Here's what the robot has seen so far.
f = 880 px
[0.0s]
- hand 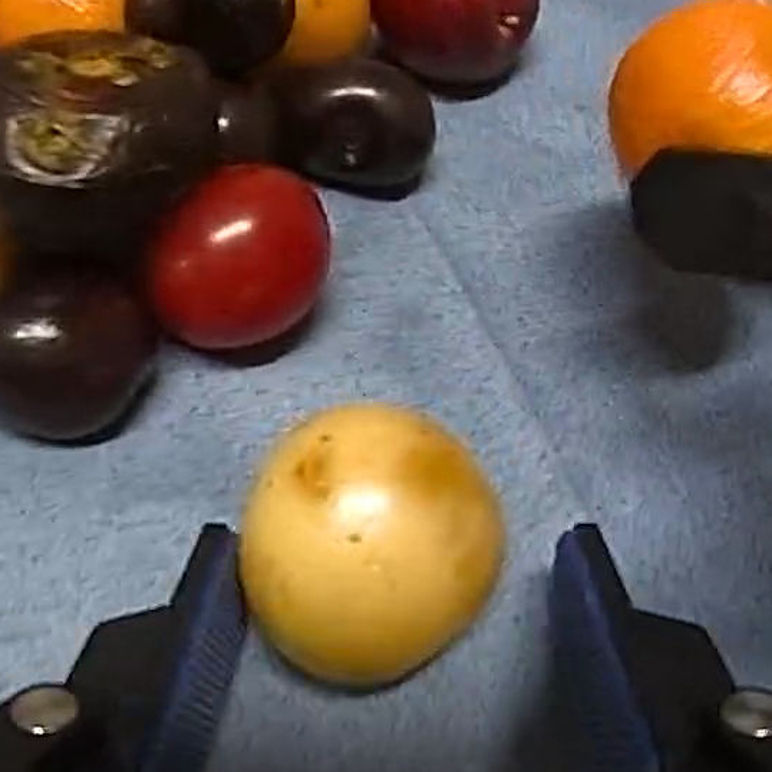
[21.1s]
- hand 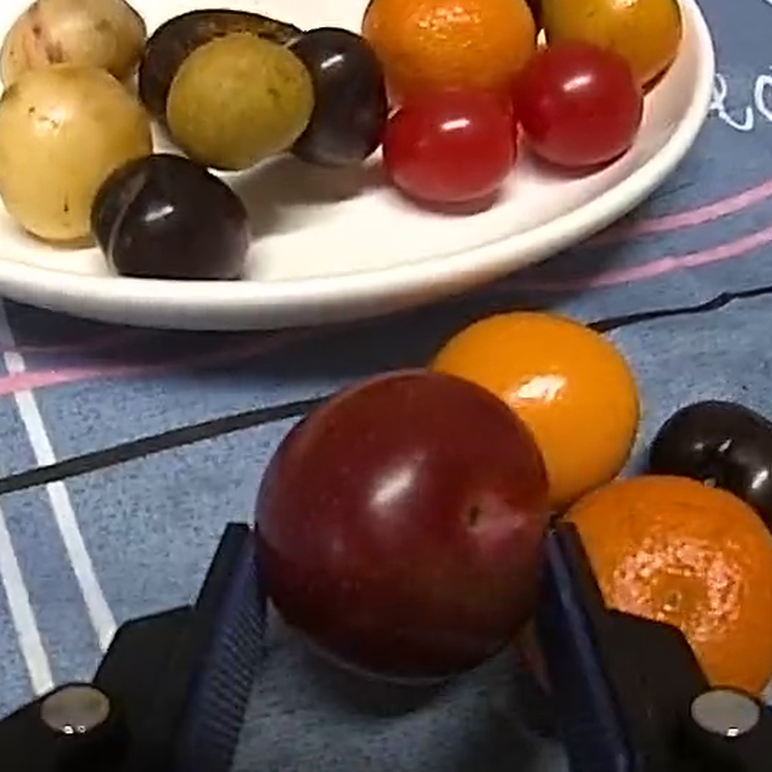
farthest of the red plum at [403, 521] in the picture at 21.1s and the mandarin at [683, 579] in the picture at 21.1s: the mandarin
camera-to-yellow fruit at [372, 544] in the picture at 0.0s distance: 0.102 m
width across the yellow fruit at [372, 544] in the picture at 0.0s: 0.034 m
